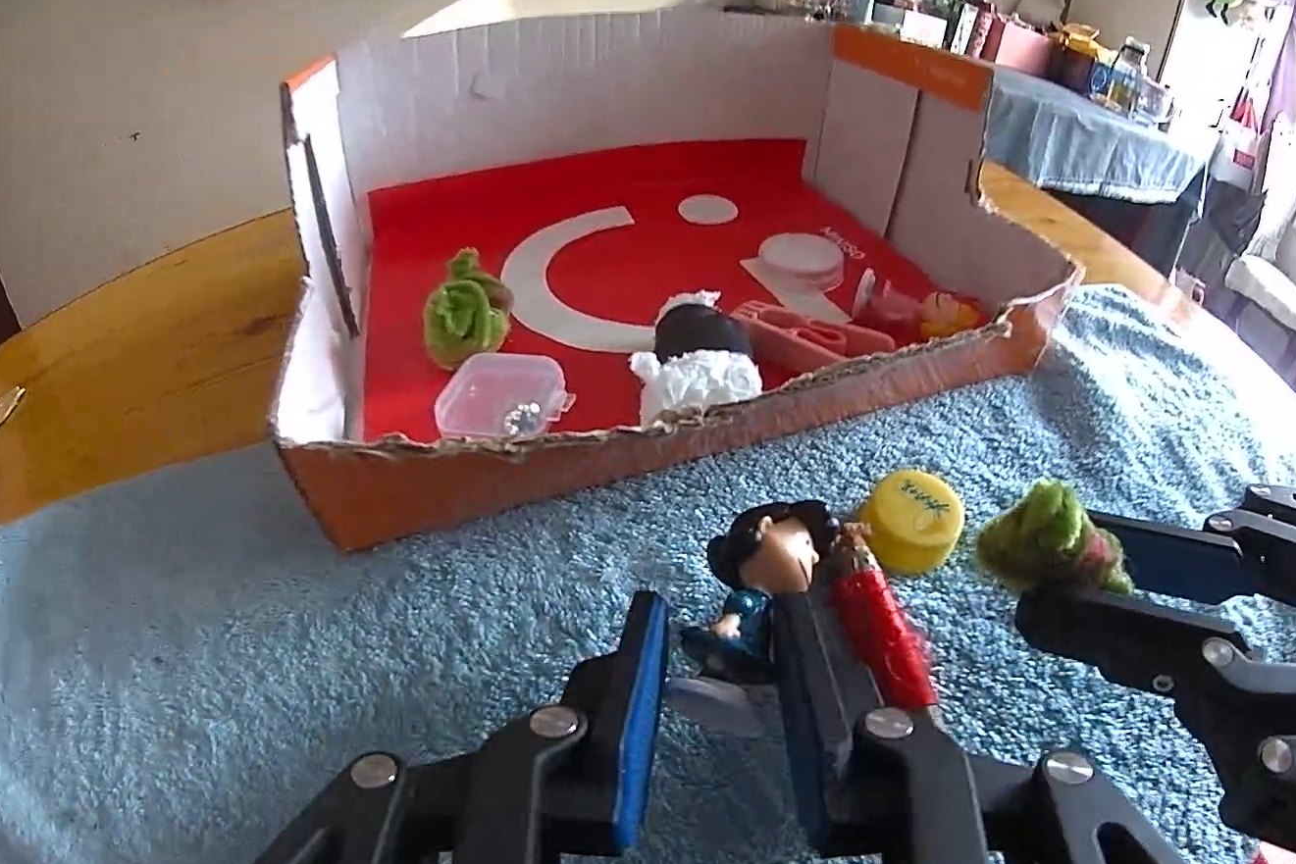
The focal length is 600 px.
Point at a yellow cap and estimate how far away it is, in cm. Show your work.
Pixel: (911, 514)
Endpoints: (876, 486), (947, 557)
Apparent size = √((947 - 876)² + (557 - 486)²) = 100 px
True size ≈ 2.9 cm
Depth = focal length × true size / apparent size = 600 × 2.9 / 100 = 17.4 cm
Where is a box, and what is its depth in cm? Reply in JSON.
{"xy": [890, 120], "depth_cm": 27.6}
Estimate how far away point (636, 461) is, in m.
0.17
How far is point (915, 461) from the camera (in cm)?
19.6
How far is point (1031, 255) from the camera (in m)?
0.23
